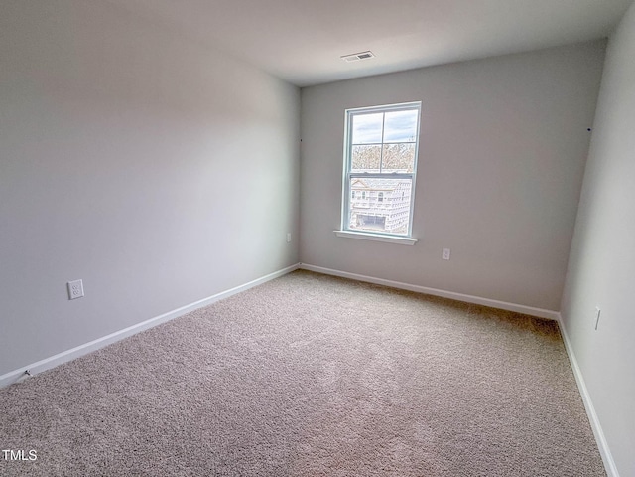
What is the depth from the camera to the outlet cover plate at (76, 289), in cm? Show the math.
Edge pixels: (74, 280), (77, 298)
True size across the line of sight ≈ 12.5 cm
Size in the image = √((77 - 74)² + (298 - 280)²) = 18 px
Focal length ≈ 300 px
Depth = focal length × true size / size in the image = 300 × 12.5 / 18 = 208.3 cm
